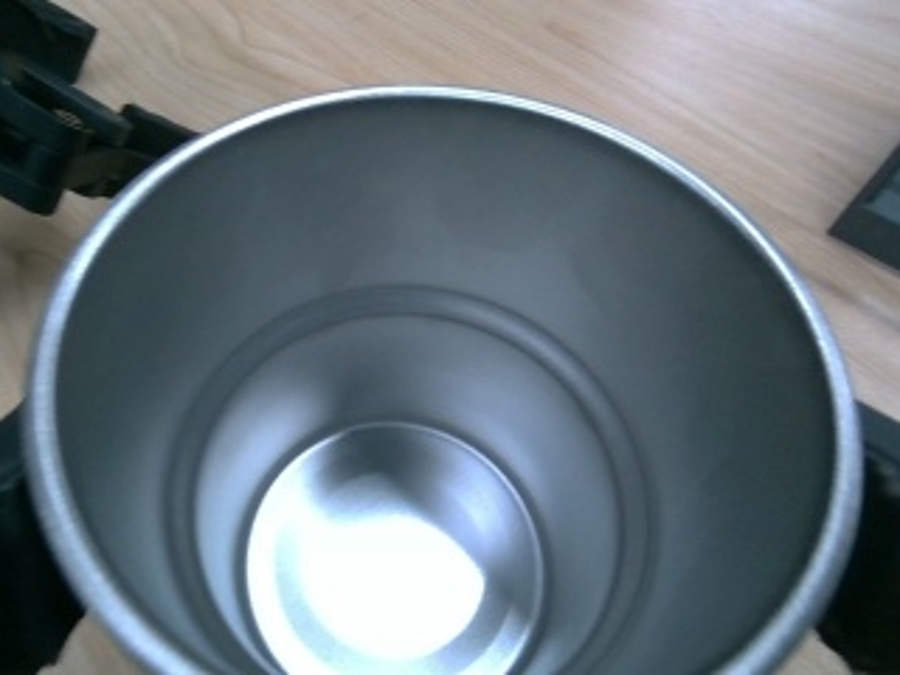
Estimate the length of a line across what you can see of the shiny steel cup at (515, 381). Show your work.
True size ≈ 7.6 cm
Opposite edges: (32, 381), (845, 381)
Apparent size = 845 - 32 = 813 px
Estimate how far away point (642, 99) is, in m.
0.23
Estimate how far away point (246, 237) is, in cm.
8.3
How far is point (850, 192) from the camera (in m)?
0.20
